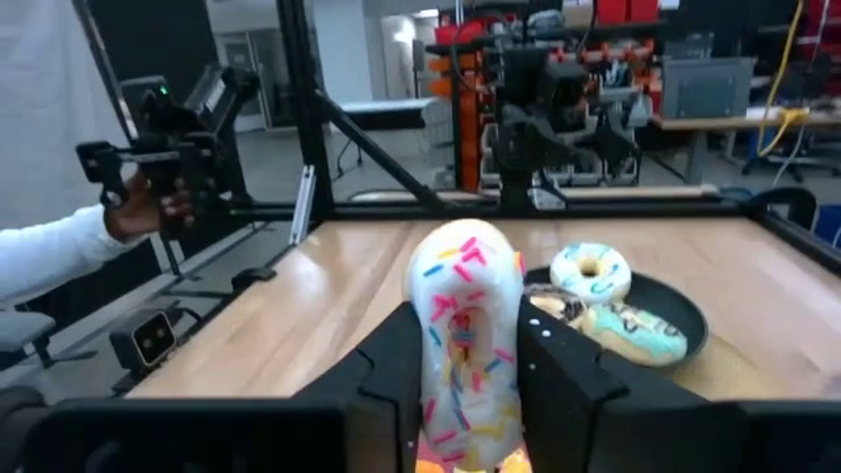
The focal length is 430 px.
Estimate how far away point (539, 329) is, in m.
0.083
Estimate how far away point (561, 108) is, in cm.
53.4
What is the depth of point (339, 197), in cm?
88.8
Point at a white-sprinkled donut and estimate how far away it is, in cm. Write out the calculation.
Position in the image: (588, 270)
Edge pixels: (560, 253), (627, 291)
Size in pixels = √((627 − 560)² + (291 − 253)²) = 77 px
Actual size ≈ 8.0 cm
Depth = focal length × actual size / size in pixels = 430 × 8.0 / 77 = 44.7 cm
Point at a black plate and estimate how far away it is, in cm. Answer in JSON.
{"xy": [652, 296], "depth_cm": 44.5}
